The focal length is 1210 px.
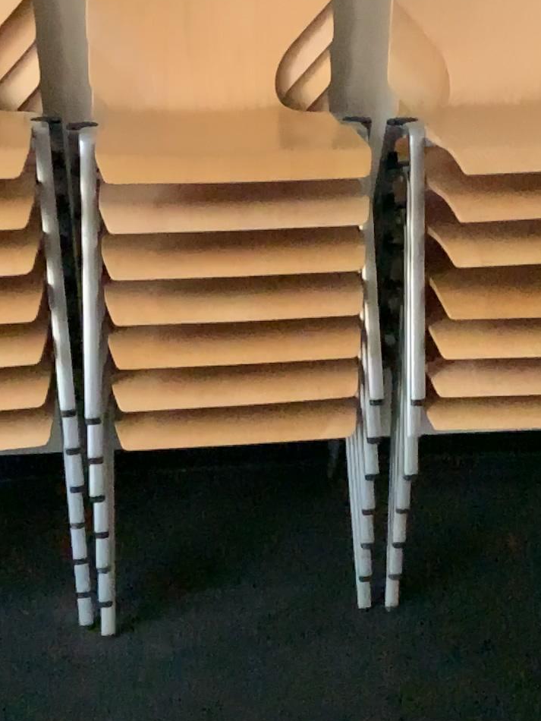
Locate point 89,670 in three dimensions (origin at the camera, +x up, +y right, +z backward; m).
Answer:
(-0.55, -0.32, -2.18)

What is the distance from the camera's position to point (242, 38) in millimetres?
2139

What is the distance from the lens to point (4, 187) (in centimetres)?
190

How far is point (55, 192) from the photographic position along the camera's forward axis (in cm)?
189

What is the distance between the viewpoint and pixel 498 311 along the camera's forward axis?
199 centimetres

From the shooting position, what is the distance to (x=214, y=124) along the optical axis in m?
1.92

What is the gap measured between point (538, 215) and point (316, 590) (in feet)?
2.94

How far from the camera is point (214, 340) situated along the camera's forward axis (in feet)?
6.47

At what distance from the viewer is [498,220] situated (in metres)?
1.91

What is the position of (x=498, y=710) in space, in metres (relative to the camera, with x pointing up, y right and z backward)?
(-0.60, 0.39, -2.09)

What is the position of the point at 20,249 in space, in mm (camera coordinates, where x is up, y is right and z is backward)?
(174, -389, -1905)

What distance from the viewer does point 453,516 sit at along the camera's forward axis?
102 inches

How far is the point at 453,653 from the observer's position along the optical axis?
2.22m

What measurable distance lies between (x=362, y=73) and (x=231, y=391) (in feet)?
2.41
